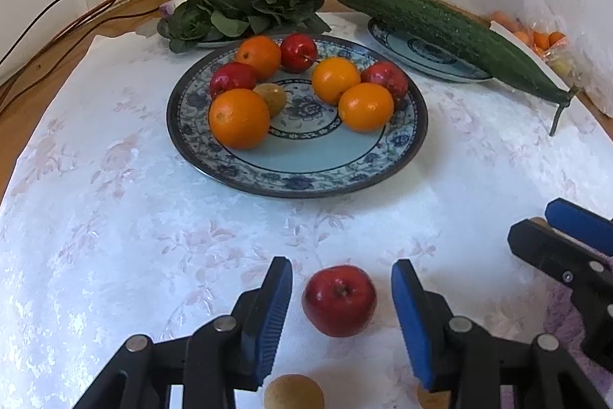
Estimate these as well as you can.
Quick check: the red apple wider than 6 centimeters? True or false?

false

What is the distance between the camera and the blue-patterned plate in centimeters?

16.6 centimeters

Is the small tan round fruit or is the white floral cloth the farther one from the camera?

the white floral cloth

